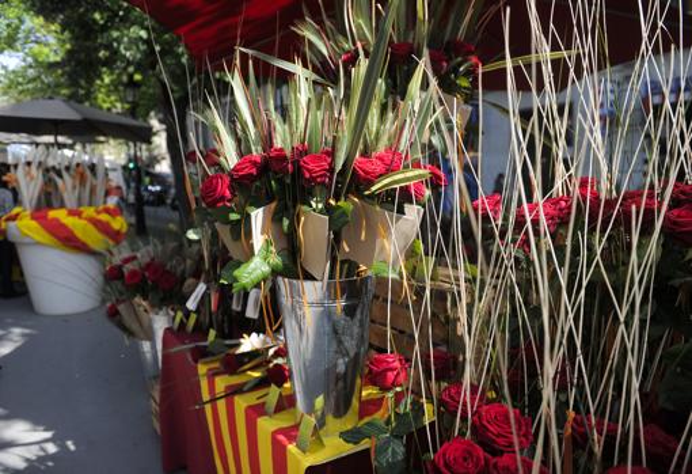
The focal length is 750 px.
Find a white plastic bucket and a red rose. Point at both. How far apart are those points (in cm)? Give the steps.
White plastic bucket: at (59, 276), depth ≈ 437.7 cm
Red rose: at (501, 428), depth ≈ 106.0 cm
Difference in the image plane ≈ 190.0 cm
Depth difference = 437.7 − 106.0 = 331.7 cm
Distance = √(difference in the image plane² + depth difference²) = √(190.0² + 331.7²) = 382.3 cm
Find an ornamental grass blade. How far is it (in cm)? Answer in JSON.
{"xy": [528, 60], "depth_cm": 170.8}
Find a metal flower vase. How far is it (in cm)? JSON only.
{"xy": [327, 345], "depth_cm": 136.3}
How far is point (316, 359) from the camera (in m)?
1.369
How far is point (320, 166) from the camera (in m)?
1.239
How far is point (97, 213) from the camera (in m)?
4.342
